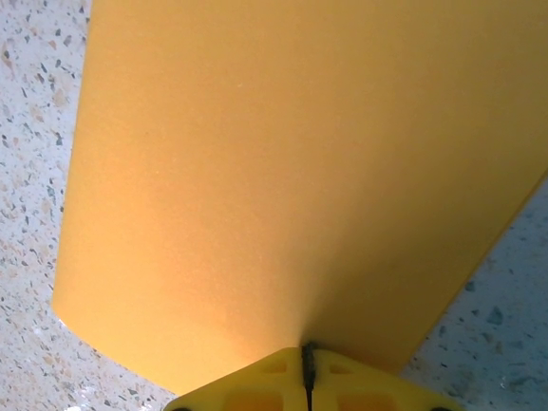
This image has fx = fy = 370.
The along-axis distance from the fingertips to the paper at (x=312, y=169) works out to 0.006 meters.
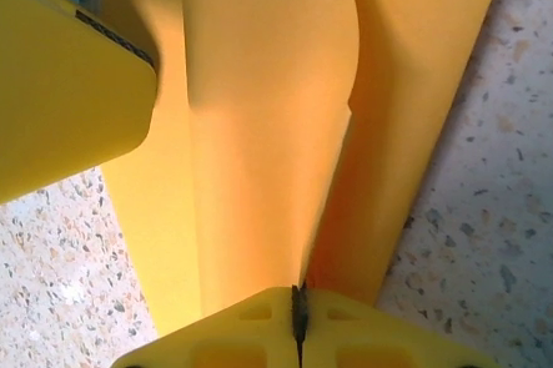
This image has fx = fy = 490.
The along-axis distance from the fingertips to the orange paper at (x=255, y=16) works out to 0.025 meters.
